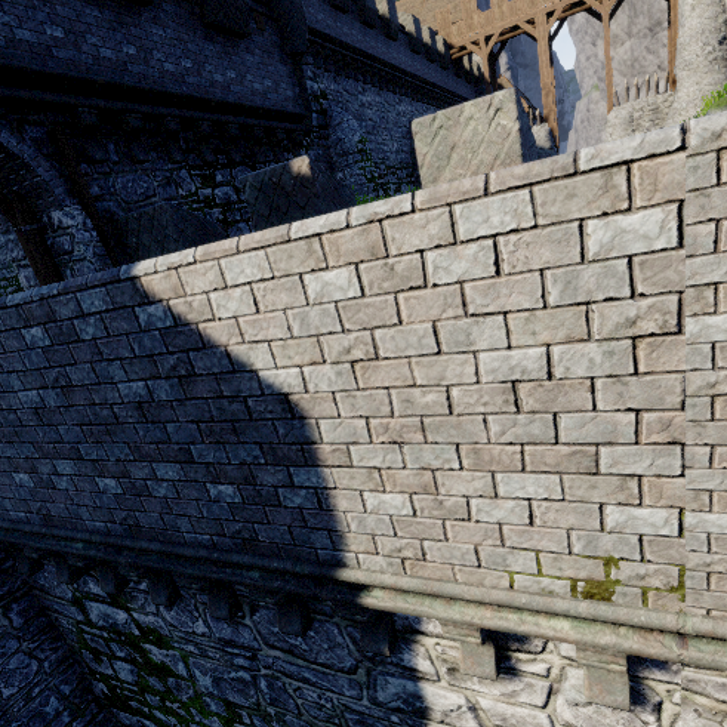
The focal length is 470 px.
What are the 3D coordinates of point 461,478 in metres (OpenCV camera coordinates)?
(0.61, 0.72, 2.83)

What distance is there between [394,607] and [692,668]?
2179 millimetres

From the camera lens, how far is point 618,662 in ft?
9.65

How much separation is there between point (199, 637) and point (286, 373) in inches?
191

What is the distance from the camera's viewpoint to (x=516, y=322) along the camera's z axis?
7.77 feet

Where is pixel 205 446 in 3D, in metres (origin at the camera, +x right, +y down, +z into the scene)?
(-1.25, 0.67, 3.80)

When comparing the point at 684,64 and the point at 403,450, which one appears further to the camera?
the point at 684,64

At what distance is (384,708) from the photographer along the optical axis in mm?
4883

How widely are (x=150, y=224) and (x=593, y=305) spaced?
871 centimetres

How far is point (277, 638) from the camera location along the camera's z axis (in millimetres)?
5288

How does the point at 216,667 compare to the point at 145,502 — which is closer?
the point at 145,502

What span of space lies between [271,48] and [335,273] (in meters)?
14.2

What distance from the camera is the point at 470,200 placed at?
228 cm

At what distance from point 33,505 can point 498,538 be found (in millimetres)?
5357

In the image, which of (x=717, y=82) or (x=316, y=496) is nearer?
(x=316, y=496)

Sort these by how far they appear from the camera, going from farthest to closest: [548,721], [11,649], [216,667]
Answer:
[11,649]
[216,667]
[548,721]

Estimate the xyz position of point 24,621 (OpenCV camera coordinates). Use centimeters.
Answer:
(-552, 424, 778)

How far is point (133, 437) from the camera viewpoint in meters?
4.18

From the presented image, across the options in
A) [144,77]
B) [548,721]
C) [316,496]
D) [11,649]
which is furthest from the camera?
[144,77]

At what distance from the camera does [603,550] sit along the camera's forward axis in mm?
2567

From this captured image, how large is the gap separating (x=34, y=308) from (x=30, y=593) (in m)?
6.34

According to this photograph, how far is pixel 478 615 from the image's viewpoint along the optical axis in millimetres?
3269

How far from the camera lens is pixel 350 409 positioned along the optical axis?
303 cm
